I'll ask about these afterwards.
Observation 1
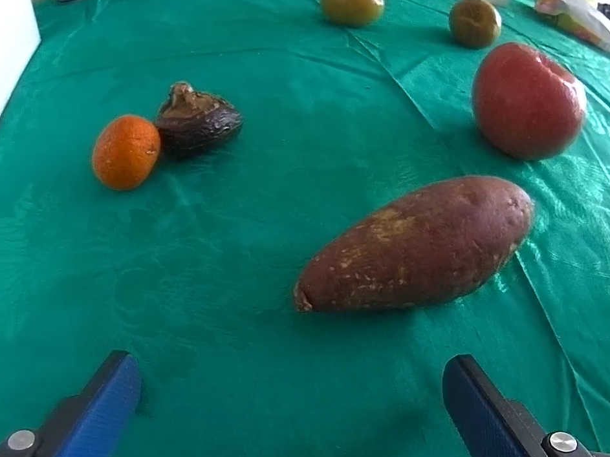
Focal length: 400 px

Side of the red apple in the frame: right.
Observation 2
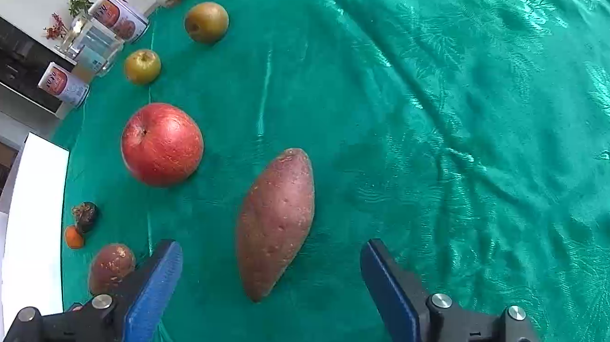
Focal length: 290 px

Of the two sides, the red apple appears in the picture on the left.
